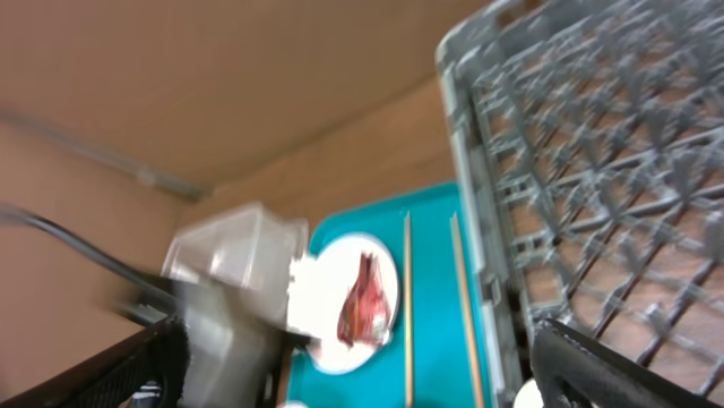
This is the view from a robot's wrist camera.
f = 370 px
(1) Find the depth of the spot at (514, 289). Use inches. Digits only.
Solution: 13.9
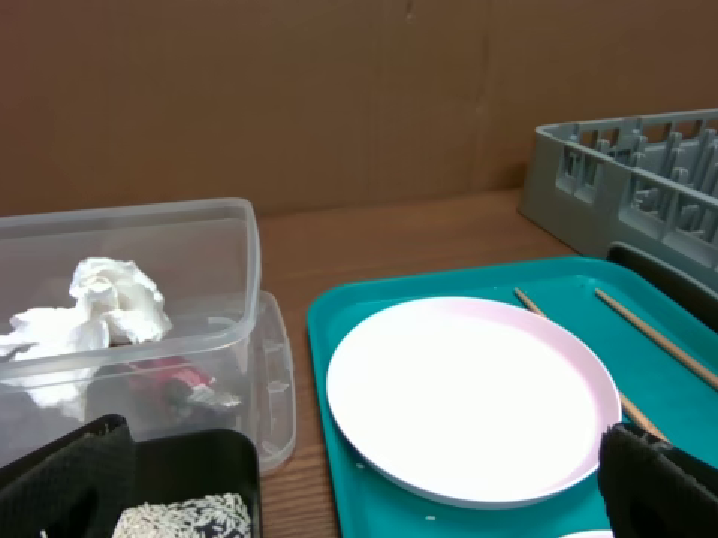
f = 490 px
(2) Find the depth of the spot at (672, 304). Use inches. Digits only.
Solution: 15.5
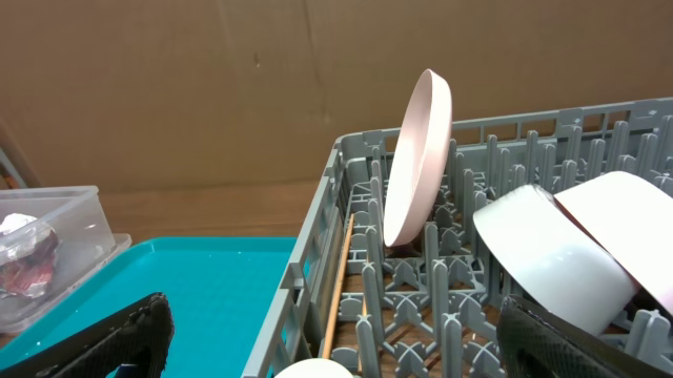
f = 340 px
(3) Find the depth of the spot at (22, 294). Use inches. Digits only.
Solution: 15.8
